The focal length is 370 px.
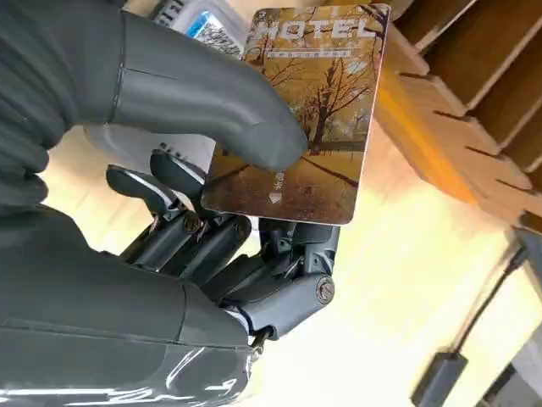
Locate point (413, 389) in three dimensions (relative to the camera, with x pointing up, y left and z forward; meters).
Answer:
(-0.231, -0.177, 0.437)

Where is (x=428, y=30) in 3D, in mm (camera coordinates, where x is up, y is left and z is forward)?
(77, -70, 157)

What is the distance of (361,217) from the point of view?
279 millimetres

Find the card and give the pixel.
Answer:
(305, 111)

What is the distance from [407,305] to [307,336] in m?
0.12

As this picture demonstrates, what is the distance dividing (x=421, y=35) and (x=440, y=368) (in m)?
0.40

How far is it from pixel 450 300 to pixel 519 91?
284mm

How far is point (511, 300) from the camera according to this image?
46.2cm

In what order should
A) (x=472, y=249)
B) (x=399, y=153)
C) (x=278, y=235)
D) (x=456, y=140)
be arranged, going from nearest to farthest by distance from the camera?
(x=278, y=235), (x=456, y=140), (x=399, y=153), (x=472, y=249)

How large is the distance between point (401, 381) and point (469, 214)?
0.694 ft

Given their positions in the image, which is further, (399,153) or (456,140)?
(399,153)

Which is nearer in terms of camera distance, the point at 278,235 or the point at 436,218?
the point at 278,235

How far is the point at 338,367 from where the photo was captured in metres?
0.34

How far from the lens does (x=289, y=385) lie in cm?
31.7

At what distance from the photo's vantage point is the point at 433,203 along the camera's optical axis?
12.28 inches

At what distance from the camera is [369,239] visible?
292 millimetres

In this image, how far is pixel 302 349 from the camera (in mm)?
304

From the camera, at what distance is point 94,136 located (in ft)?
0.56
